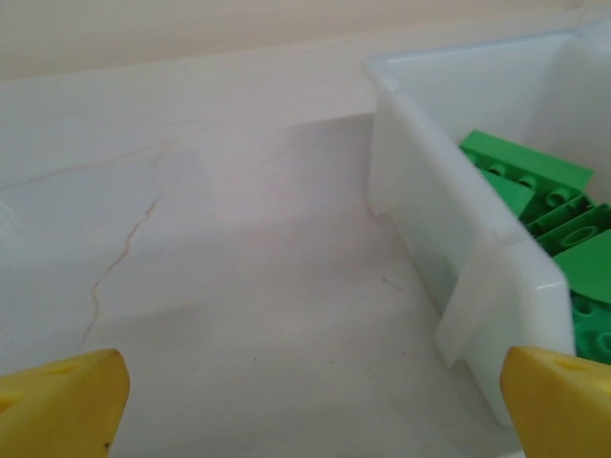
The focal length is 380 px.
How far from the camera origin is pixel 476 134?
212 millimetres

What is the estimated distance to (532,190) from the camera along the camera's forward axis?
0.178 m

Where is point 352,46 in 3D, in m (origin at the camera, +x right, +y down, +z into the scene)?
(0.049, -0.190, 0.390)

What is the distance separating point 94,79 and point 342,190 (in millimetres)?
290

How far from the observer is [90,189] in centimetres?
25.0

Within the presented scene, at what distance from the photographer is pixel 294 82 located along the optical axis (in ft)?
1.110

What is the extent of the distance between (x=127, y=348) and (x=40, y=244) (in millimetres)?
99

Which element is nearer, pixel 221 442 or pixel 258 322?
pixel 221 442

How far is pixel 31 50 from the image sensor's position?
0.372 meters

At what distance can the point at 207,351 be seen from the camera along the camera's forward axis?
0.168 meters

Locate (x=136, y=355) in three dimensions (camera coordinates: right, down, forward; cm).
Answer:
(-7.7, 5.7, 16.9)

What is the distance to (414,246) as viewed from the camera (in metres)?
0.187

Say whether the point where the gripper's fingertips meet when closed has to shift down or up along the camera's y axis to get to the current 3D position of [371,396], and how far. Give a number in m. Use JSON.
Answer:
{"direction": "down", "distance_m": 0.033}

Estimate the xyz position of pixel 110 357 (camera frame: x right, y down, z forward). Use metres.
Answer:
(-0.046, 0.031, 0.088)

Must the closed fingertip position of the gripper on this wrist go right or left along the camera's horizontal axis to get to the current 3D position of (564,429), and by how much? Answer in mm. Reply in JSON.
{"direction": "right", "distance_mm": 48}

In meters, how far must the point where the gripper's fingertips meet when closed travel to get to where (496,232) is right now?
0.064

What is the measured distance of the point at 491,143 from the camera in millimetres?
206

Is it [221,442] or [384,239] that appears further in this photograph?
[384,239]

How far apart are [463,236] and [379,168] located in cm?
8.2

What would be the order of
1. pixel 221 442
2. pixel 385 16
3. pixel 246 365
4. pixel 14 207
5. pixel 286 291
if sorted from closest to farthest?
pixel 221 442, pixel 246 365, pixel 286 291, pixel 14 207, pixel 385 16

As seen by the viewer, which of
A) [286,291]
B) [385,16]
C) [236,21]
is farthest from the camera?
[385,16]

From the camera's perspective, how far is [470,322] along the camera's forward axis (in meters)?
0.131

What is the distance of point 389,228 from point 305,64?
0.225 meters

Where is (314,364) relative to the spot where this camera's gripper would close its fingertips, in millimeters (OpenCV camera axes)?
(2, 24, 68)

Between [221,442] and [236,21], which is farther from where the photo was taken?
[236,21]

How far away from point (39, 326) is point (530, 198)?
243 millimetres

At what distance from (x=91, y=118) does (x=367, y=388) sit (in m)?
0.306
